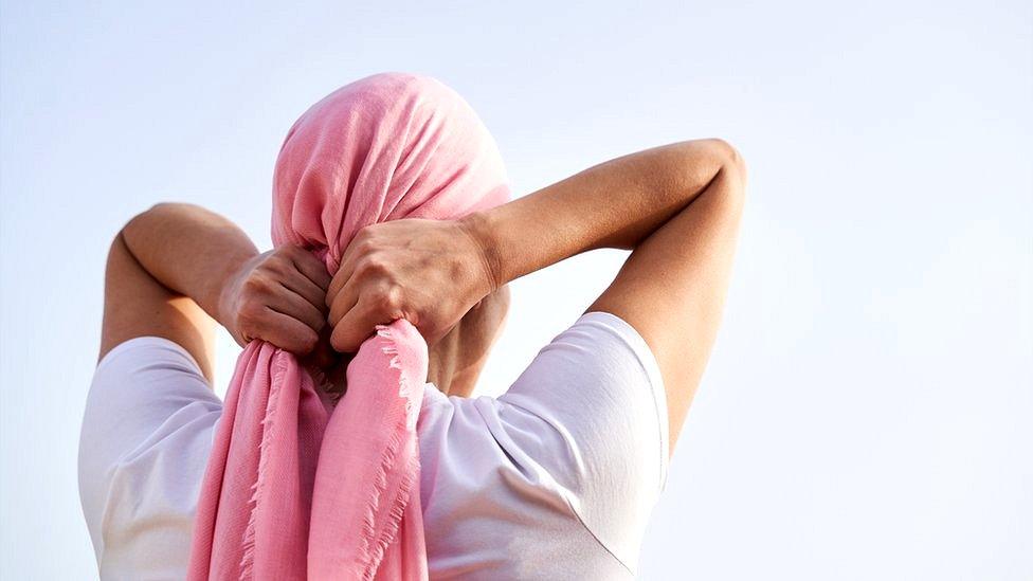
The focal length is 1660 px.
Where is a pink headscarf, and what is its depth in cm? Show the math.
Pixel: (274, 403)
Edges: (287, 577), (410, 77)
Apparent span = √((410 − 287)² + (577 − 77)²) = 515 px
Real span ≈ 39.7 cm
Depth = focal length × real span / apparent span = 1660 × 39.7 / 515 = 128.0 cm
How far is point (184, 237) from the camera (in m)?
1.64
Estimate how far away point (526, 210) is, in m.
1.39
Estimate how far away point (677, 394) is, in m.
1.33
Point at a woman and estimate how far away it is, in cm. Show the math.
Pixel: (455, 292)
Edges: (90, 403), (714, 324)
Apparent span = √((714 − 90)² + (403 − 324)²) = 629 px
Real span ≈ 50.8 cm
Depth = focal length × real span / apparent span = 1660 × 50.8 / 629 = 134.1 cm
